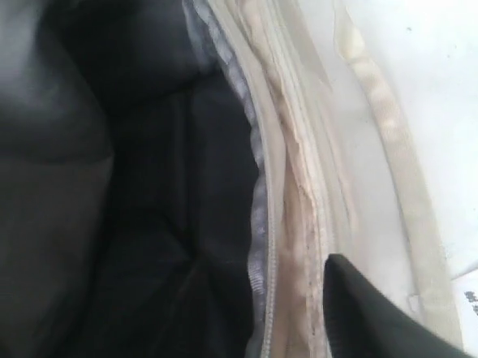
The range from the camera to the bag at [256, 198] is 163 millimeters.
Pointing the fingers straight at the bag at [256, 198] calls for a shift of 2 millimeters to the left and 6 millimeters up.
